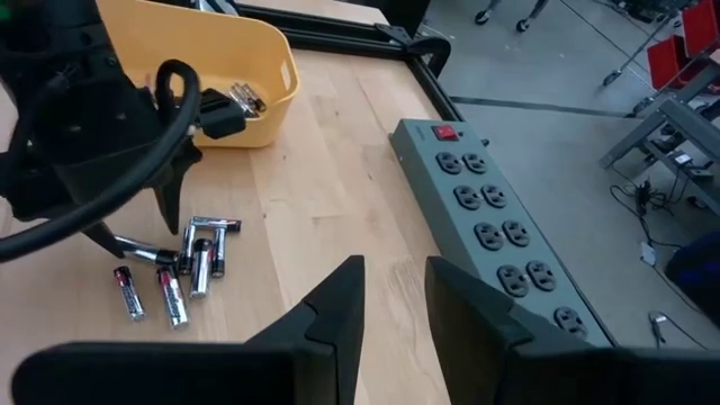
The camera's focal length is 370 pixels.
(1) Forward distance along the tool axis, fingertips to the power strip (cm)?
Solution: The power strip: 23.7 cm.
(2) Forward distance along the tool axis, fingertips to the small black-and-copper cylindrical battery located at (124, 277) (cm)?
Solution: The small black-and-copper cylindrical battery located at (124, 277): 13.6 cm.
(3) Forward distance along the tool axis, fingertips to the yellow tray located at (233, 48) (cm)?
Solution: The yellow tray: 36.4 cm.
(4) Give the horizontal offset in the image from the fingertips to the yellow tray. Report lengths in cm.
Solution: My estimate is 16.1 cm left.
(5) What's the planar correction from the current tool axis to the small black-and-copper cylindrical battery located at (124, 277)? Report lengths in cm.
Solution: Aligning the claw with the small black-and-copper cylindrical battery located at (124, 277) in the gripper's own frame takes 18.6 cm left and 8.8 cm down.
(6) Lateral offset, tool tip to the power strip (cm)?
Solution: 12.0 cm right, more or less.
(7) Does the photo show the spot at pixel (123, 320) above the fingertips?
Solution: No.
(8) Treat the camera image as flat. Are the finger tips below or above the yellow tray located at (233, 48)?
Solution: In the camera image, the finger tips are below the yellow tray located at (233, 48).
